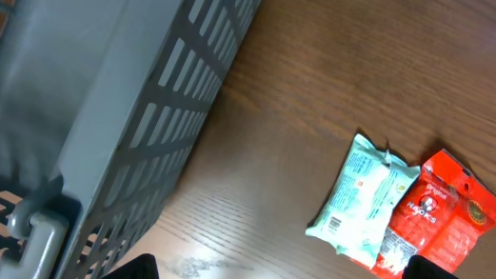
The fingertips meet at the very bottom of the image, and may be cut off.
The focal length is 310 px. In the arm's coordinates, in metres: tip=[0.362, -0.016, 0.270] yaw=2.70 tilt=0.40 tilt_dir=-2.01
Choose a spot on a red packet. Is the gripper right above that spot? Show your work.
Red packet: pixel (448, 210)
Spot straight below the gripper: (277, 177)
Error right in the picture ~ 0.187 m
Error up in the picture ~ -0.030 m
Picture right, in the arm's axes = (cos(yaw), sin(yaw)) = (cos(2.70), sin(2.70)) = (-0.904, 0.427)
Picture up, in the arm's axes = (-sin(yaw), cos(yaw)) = (-0.427, -0.904)
Move = error right * picture right + error up * picture up = 0.187 * (-0.904, 0.427) + (-0.030) * (-0.427, -0.904) = (-0.156, 0.107) m
Goal = tip + move = (0.362, -0.016) + (-0.156, 0.107) = (0.206, 0.091) m
Length of the move = sqrt((-0.156)**2 + 0.107**2) = 0.189 m
Lined up (within 0.02 m)? 0.189 >= 0.02, so no
